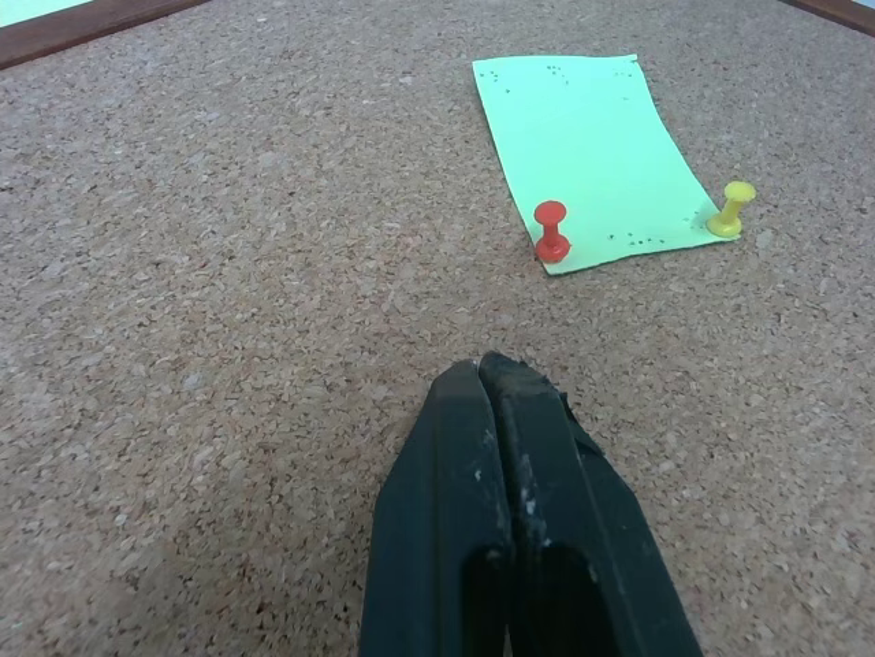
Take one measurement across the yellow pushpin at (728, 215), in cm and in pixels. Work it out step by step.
True size: about 1.3 cm
Opposite edges: (719, 235), (745, 183)
Apparent size = sqrt((745 - 719)^2 + (235 - 183)^2) = 58 px
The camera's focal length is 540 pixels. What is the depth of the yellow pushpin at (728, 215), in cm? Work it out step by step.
Depth = focal length * true size / apparent size = 540 * 1.3 / 58 = 12.1 cm
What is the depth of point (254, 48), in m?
0.17
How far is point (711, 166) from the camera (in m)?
0.15
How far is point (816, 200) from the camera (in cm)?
14.6
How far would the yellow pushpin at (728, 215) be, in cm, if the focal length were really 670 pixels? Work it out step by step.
Depth = focal length * true size / apparent size = 670 * 1.3 / 58 = 15.0 cm
